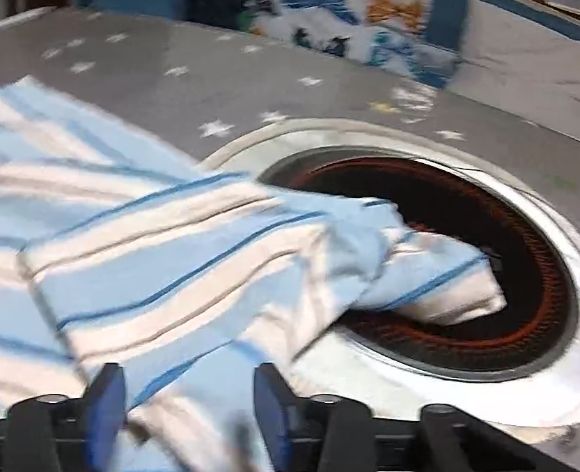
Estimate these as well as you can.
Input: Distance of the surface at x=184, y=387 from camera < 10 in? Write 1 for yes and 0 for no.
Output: 1
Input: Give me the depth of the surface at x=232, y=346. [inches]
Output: 8.5 in
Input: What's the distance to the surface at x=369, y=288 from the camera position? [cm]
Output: 26.9 cm
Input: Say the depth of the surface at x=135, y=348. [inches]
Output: 8.5 in
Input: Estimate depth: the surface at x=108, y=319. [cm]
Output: 22.7 cm
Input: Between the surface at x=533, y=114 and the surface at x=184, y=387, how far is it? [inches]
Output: 66.3 in
